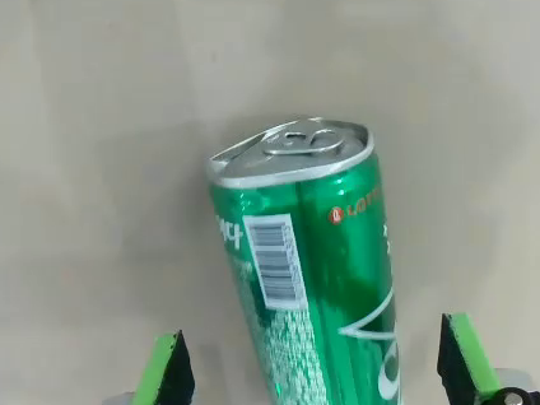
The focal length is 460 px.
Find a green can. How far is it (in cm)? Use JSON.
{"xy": [298, 195], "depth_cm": 11.6}
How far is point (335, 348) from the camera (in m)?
0.13
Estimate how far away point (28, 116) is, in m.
0.15
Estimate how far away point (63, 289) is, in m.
0.18
